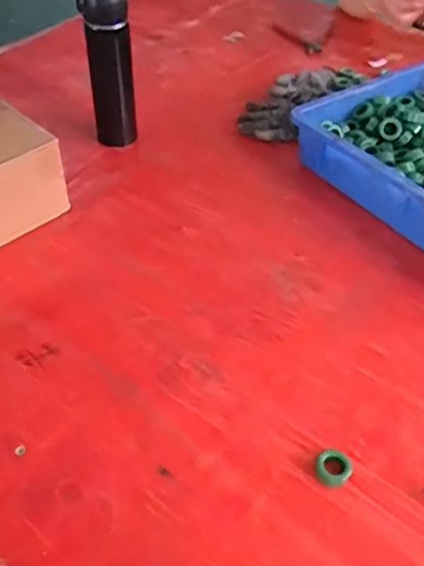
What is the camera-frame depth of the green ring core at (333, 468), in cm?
50.5
